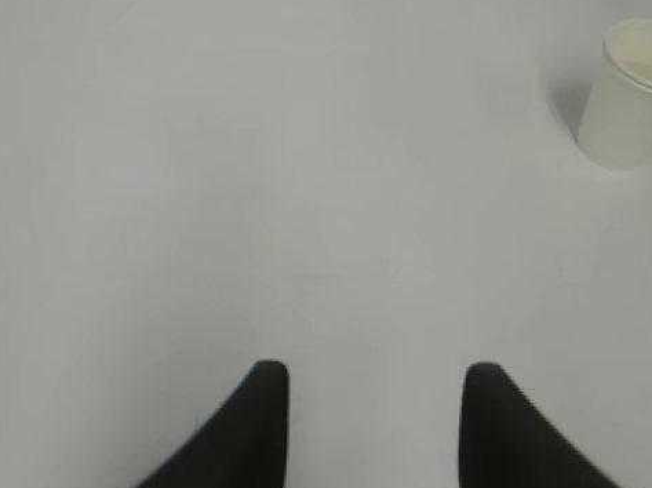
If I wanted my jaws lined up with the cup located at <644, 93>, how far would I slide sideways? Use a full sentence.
Seen from the wrist camera, the cup located at <644, 93> is offset from the fingertips by 16.7 cm right.
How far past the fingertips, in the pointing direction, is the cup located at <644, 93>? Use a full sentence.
Only counting the approach direction, the cup located at <644, 93> is forward of the fingertip plane by 32.7 cm.
